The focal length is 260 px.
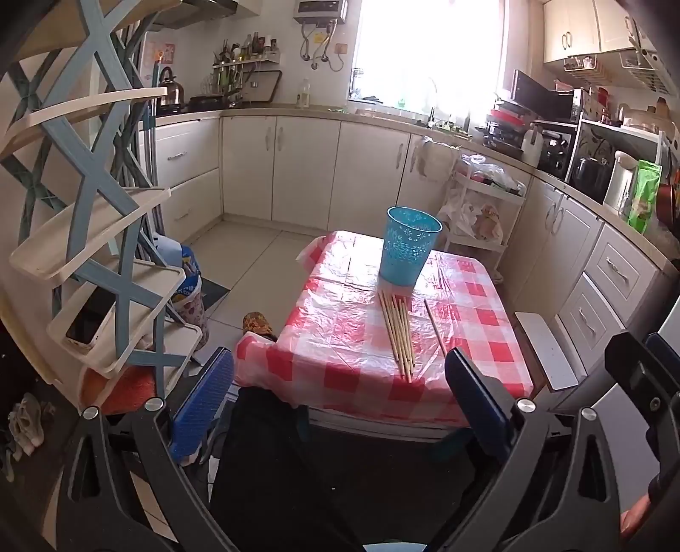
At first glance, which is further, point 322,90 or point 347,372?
point 322,90

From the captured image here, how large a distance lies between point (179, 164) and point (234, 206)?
52.1 cm

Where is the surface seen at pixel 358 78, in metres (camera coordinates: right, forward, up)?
(0.155, 1.538, 1.469)

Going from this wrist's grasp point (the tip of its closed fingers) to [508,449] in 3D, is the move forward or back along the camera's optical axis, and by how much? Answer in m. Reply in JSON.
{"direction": "back", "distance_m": 0.078}

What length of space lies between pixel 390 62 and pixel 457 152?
103.1 centimetres

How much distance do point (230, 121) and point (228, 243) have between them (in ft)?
2.457

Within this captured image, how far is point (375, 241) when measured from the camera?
0.711 m

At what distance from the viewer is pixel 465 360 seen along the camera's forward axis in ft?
0.311

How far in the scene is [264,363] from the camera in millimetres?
394

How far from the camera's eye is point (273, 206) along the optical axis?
4.928ft

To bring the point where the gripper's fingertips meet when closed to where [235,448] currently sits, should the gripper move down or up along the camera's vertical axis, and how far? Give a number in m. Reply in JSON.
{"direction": "down", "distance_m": 0.180}

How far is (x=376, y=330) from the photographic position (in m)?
0.436

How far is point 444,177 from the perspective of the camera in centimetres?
111.9

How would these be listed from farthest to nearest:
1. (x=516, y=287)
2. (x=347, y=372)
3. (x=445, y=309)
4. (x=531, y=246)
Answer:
(x=516, y=287) → (x=531, y=246) → (x=445, y=309) → (x=347, y=372)

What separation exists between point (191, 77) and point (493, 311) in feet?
7.592

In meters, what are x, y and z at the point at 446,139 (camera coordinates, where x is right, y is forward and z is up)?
(0.580, 1.182, 0.737)

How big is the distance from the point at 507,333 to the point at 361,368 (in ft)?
1.058

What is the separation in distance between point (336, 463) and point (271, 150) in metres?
1.480

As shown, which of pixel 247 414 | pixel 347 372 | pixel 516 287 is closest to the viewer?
pixel 247 414

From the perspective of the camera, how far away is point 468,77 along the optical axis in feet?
4.466

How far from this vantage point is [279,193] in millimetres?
1453

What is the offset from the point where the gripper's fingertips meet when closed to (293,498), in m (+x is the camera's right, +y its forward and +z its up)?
(-0.051, 0.085, -0.220)

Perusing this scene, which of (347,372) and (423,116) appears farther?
(423,116)

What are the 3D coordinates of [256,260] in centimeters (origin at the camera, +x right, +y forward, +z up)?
(-43.5, 134.2, 8.1)

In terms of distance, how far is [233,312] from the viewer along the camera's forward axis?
1035mm

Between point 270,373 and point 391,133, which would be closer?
point 270,373

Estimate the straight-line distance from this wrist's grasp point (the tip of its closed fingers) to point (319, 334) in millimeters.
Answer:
287
